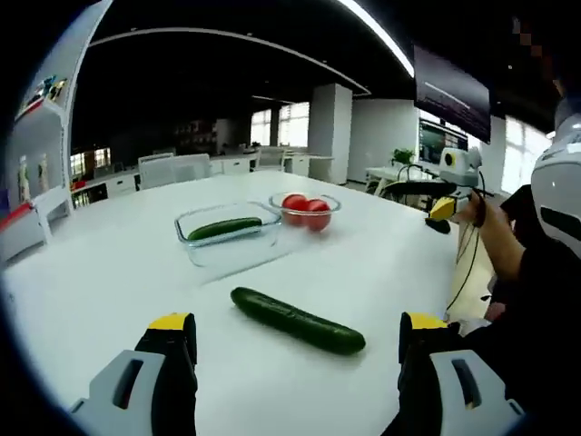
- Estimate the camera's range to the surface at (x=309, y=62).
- roughly 2.816 metres
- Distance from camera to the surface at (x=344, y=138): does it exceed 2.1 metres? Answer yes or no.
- yes
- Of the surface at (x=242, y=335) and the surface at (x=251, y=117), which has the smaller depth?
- the surface at (x=242, y=335)
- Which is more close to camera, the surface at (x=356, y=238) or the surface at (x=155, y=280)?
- the surface at (x=155, y=280)
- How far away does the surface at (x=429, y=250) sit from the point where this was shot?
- roughly 0.371 metres
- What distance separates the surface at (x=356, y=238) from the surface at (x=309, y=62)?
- roughly 3.966 metres
